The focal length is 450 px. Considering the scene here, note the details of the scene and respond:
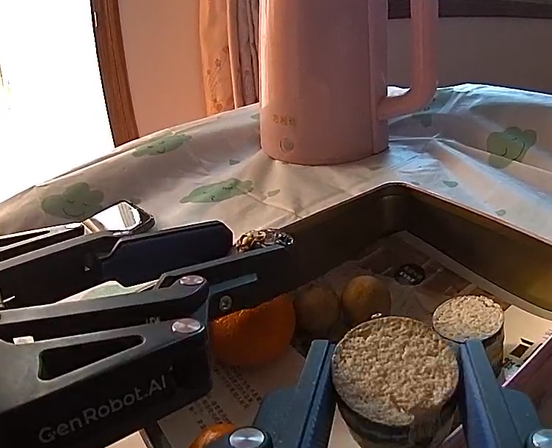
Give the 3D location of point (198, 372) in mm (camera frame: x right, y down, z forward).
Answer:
(-19, 34, 102)

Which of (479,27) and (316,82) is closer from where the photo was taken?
(316,82)

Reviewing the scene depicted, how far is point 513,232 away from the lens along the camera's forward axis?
209mm

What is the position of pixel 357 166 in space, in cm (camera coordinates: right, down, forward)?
(7.7, -5.6, 42.4)

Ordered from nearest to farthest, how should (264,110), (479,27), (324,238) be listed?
1. (324,238)
2. (264,110)
3. (479,27)

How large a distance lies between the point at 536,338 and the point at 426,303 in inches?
2.55

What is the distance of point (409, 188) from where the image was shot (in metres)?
0.269

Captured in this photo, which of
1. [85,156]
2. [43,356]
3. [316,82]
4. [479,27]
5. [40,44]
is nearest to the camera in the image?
[43,356]

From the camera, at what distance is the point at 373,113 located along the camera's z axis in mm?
429

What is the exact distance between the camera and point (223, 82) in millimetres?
1010

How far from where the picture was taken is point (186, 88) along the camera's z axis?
3.508 ft

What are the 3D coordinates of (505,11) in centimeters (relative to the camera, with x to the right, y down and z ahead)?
(70.3, -71.1, 120.9)

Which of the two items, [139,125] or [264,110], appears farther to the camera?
[139,125]

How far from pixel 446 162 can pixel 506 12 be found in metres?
1.191

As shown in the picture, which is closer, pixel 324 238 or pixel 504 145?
pixel 324 238

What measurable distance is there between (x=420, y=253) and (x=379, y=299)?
2.68 inches

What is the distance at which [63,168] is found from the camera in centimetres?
109.3

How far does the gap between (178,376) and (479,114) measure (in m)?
0.404

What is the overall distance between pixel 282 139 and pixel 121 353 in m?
0.376

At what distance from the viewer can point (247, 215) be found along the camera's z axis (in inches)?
14.44

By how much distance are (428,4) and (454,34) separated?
1.011 m

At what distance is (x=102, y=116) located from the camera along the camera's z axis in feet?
3.535

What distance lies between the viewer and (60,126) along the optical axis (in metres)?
1.048
